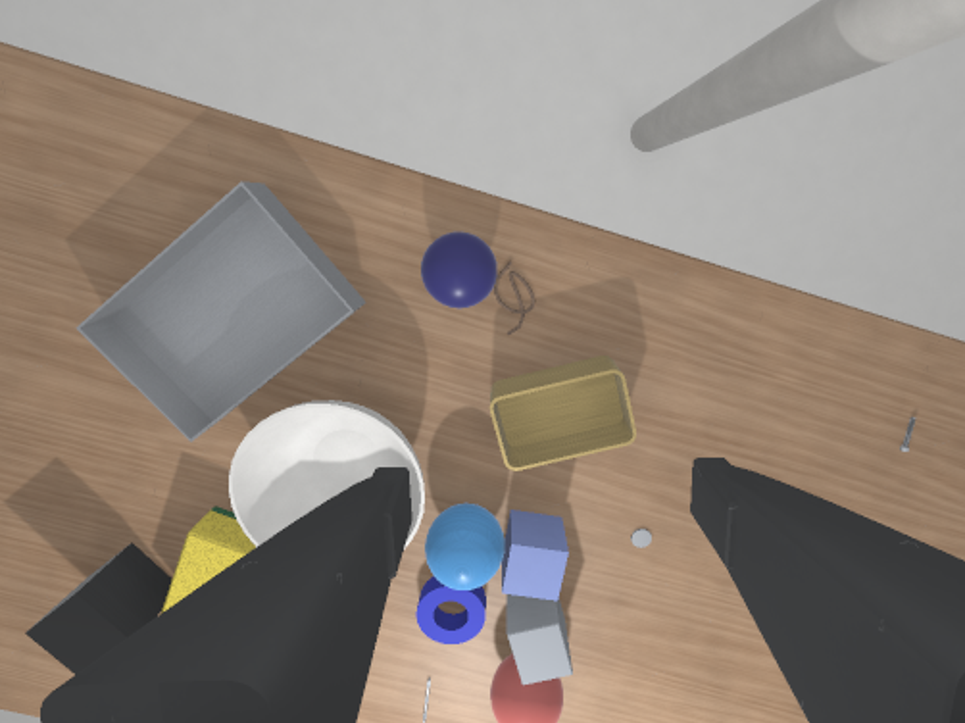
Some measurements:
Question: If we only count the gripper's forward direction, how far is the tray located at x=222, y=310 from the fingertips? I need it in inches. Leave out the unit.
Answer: 11.6

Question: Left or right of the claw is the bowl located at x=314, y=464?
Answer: left

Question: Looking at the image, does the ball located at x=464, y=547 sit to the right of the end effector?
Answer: No

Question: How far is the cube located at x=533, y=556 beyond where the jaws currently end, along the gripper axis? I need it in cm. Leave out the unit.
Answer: 25.3

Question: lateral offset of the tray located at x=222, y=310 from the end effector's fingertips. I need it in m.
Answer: 0.237 to the left

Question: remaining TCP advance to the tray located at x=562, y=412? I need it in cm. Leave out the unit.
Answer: 29.4

